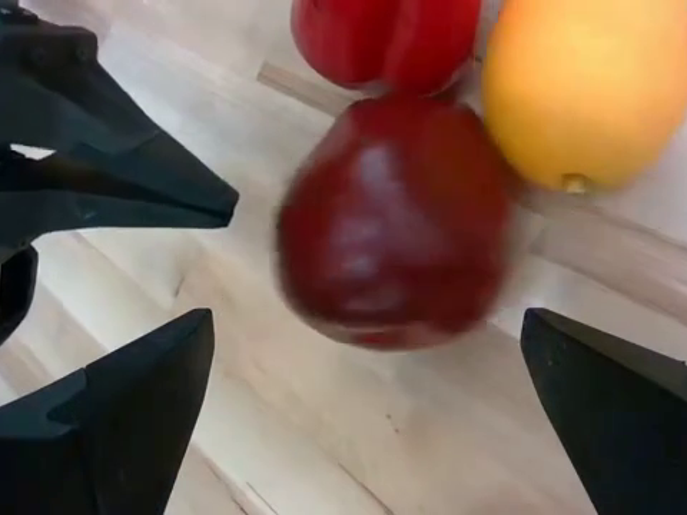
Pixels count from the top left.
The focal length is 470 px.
How far back from the lens is the surface at (168, 222)? Reply in plain English.
Along the camera's viewing axis, the surface at (168, 222) is 15.6 cm out.

How far does the surface at (122, 113) lie from the point of view of this shot? Reply in plain English.
The distance from the camera to the surface at (122, 113) is 15.3 cm.

Tell me how much more distant the surface at (55, 162) is than the surface at (13, 23). Reply in plain English.
Taking the surface at (13, 23) as the reference, the surface at (55, 162) is farther away by 2.8 cm.

What's the 3D distance the surface at (13, 23) to the surface at (614, 43)? Reply in plain English.
Between the surface at (13, 23) and the surface at (614, 43), the distance is 16.3 cm.

From the camera, how far is the surface at (254, 271)? Reply in plain English.
Relative to the camera, the surface at (254, 271) sits at a depth of 23.0 cm.

How far is the surface at (614, 43) from me, looking through this camera? Reply in plain English.
The surface at (614, 43) lies at roughly 11.7 cm from the camera.

camera to the surface at (109, 236) distance pls
Reply in plain English.
Relative to the camera, the surface at (109, 236) sits at a depth of 27.9 cm.

Could you work out the distance between the surface at (109, 236) and the surface at (122, 113)? Reply in plain English.
The vector from the surface at (109, 236) to the surface at (122, 113) has a length of 14.8 cm.

